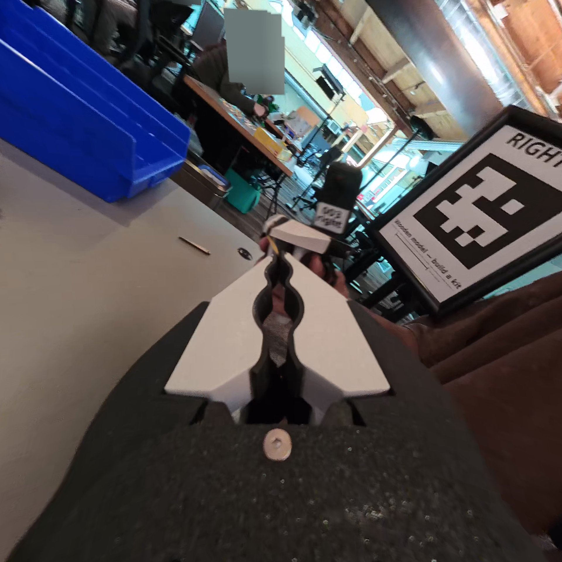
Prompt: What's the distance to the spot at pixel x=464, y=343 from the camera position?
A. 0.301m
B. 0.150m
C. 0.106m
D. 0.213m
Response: A. 0.301m

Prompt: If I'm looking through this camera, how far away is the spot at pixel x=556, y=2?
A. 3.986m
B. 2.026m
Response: B. 2.026m

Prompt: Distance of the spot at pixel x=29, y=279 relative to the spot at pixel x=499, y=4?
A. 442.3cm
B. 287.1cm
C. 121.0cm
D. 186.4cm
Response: A. 442.3cm

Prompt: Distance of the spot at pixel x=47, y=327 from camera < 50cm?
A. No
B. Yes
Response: B. Yes

